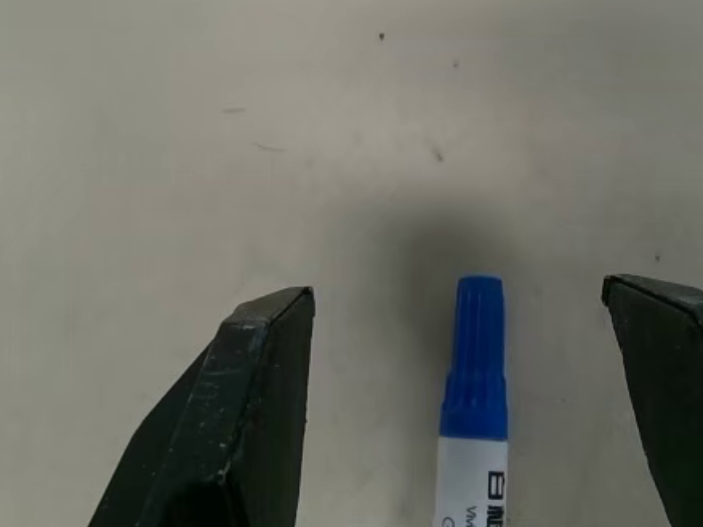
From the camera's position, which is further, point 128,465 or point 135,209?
point 135,209

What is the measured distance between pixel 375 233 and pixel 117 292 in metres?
0.064

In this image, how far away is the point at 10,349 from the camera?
155 millimetres

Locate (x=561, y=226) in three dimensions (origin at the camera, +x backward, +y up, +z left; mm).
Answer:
(-141, 8, -48)

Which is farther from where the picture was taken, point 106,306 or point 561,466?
point 106,306

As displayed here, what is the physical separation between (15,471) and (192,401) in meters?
0.098

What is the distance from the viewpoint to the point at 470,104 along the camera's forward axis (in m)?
0.155

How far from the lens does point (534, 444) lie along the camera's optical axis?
0.126 meters

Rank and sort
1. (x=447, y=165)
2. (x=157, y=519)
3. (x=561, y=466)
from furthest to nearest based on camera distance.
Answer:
1. (x=447, y=165)
2. (x=561, y=466)
3. (x=157, y=519)

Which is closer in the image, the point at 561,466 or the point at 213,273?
the point at 561,466

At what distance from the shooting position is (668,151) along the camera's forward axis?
0.461 ft

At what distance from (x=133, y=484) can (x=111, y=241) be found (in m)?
0.108

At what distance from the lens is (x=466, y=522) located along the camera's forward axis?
0.390 feet

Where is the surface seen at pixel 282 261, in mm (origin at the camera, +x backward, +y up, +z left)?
(-153, 0, 16)

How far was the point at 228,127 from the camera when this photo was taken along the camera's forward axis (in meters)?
0.167

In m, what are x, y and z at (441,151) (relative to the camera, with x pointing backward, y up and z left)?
(-0.153, 0.028, -0.022)

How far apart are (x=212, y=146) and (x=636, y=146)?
10.6cm

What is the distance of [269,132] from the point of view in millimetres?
164

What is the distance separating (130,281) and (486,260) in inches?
3.36

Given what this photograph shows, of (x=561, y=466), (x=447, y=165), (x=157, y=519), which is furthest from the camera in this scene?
(x=447, y=165)

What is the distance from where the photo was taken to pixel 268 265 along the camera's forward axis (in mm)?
153

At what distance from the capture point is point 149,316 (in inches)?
6.04

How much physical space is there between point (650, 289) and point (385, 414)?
0.214 feet
